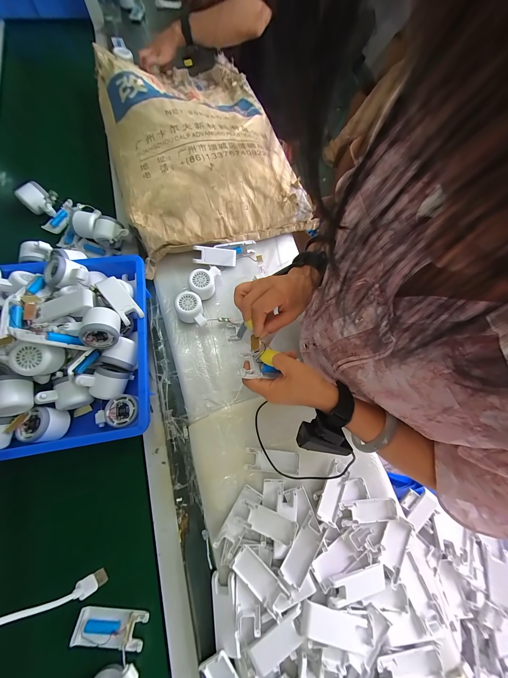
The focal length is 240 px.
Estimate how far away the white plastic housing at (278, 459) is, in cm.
45.2
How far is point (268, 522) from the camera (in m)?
0.403
